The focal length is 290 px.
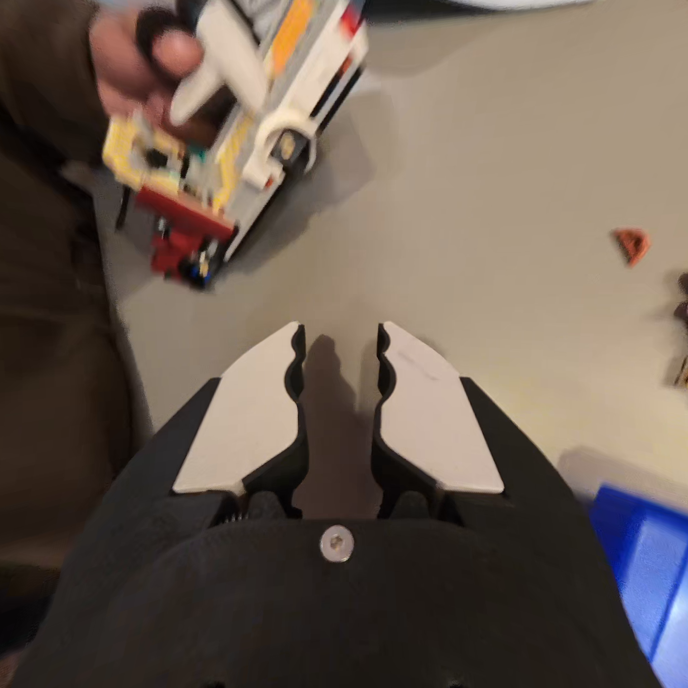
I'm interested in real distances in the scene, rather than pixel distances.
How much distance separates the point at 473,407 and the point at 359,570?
53 millimetres

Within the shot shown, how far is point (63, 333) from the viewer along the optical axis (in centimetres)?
22.0

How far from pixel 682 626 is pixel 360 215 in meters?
0.261

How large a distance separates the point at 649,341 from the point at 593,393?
1.44 inches

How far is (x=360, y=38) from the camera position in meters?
0.121

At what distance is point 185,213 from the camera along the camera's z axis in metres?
0.160

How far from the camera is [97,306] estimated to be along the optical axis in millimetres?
259

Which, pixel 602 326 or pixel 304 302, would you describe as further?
pixel 304 302

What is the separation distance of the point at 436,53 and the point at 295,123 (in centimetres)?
16.0

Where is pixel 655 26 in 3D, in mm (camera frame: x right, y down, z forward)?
(182, -185, 168)

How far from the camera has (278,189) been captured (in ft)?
0.769

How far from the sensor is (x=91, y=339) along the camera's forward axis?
235 millimetres

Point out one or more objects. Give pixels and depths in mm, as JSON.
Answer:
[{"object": "blue bin", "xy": [640, 558], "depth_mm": 93}, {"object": "bare table", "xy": [484, 186], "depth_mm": 183}, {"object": "brown sleeve", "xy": [44, 68], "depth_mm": 211}]

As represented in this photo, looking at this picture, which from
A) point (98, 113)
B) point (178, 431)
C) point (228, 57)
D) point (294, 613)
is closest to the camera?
point (294, 613)

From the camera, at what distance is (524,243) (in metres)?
0.169

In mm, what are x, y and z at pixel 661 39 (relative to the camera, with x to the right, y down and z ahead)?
(183, -175, 166)

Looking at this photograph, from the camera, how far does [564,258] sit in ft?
0.529

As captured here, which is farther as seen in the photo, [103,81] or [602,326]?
[103,81]
